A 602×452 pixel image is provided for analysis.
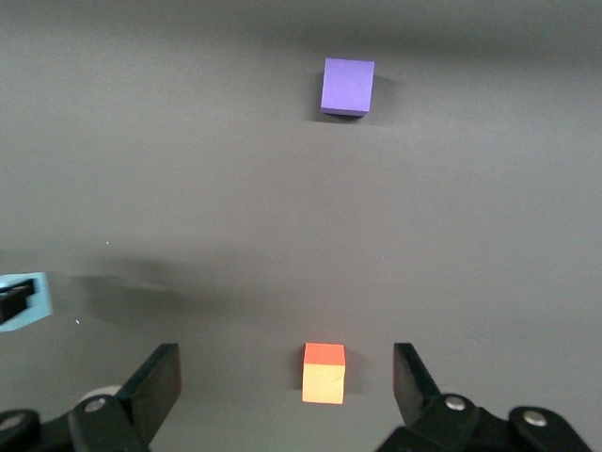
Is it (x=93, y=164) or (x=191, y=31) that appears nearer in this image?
(x=191, y=31)

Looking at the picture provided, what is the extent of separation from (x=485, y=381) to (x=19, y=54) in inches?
34.32

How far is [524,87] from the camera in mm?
499

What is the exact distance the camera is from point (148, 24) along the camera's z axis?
51.1cm

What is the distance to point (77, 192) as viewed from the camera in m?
0.56

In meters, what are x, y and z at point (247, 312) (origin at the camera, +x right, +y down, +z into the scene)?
(-0.089, 0.136, 0.584)

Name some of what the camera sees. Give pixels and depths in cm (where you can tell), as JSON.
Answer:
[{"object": "purple block", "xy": [348, 86], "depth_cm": 46.1}, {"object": "orange block", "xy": [323, 373], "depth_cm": 53.4}, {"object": "blue block", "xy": [40, 303]}]

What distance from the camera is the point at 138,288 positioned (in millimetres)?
587

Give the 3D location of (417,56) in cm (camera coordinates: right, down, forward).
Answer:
(15.7, -23.7, 50.0)

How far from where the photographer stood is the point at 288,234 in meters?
0.56

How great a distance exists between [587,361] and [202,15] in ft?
2.55

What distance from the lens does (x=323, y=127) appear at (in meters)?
0.52

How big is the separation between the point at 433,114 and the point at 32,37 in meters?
0.59

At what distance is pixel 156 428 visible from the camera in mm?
130

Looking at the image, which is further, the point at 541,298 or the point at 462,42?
the point at 541,298

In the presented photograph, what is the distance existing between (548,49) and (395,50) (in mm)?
206

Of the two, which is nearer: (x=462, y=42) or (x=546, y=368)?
(x=462, y=42)

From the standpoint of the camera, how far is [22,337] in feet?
2.02
